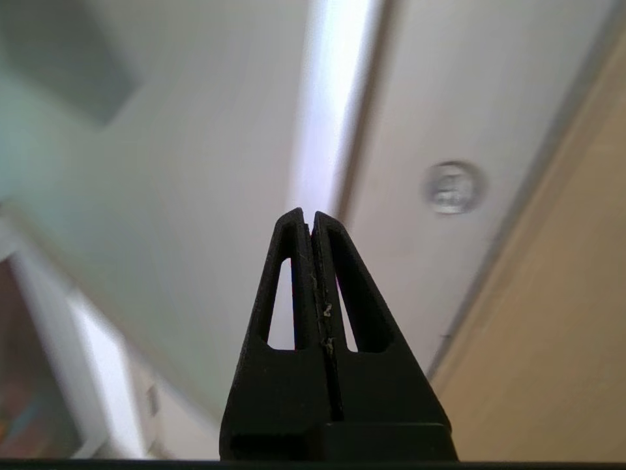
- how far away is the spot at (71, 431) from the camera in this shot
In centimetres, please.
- 99.4 cm
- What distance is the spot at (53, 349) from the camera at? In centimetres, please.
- 84.5 cm
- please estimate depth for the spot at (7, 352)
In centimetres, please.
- 74.6 cm
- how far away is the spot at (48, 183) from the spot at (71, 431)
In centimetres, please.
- 74.2 cm
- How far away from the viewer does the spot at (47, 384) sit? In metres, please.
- 0.870 m
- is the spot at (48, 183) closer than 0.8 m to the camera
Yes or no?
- yes
